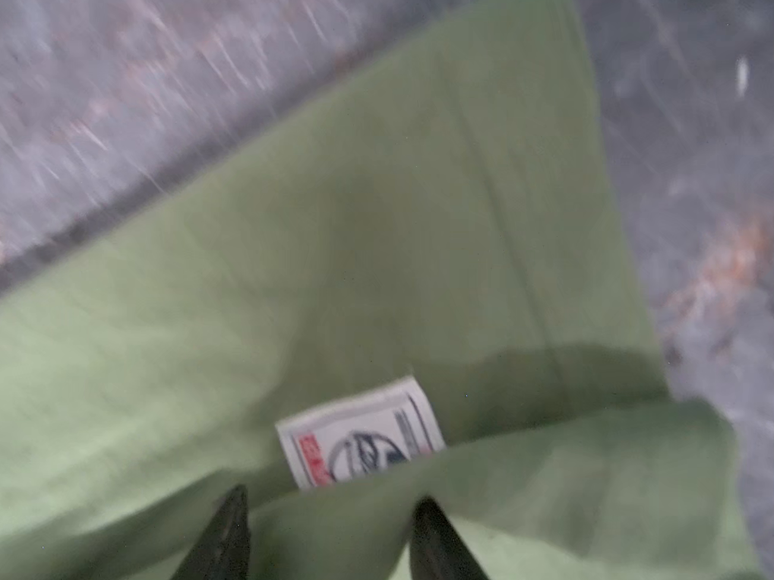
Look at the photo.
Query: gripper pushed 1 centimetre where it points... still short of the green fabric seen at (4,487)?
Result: Yes.
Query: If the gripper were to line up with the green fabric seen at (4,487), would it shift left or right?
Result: Left.
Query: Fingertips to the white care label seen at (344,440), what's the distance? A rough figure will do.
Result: Roughly 2 centimetres.
